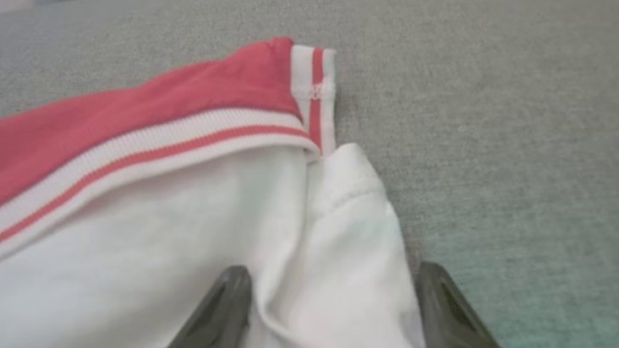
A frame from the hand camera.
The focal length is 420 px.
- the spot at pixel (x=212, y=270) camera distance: 3.9 inches
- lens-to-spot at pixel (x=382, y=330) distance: 3.3 inches
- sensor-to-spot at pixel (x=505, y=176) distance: 4.4 inches
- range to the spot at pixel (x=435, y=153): 4.8 inches
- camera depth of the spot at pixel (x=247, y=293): 3.7 inches
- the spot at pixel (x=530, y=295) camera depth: 3.5 inches
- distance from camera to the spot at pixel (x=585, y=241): 3.8 inches
